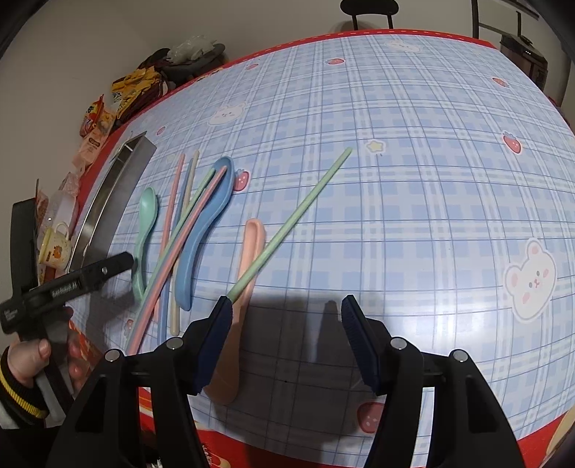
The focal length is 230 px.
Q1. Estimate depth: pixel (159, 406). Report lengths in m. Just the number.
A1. 0.039

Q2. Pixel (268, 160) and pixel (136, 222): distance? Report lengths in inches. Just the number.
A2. 8.2

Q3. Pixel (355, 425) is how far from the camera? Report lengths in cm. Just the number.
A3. 10.0

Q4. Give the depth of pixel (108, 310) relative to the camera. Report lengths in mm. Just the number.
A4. 224

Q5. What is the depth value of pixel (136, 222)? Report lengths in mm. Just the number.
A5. 268

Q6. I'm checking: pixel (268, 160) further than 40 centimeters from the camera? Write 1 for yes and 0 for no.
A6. 0

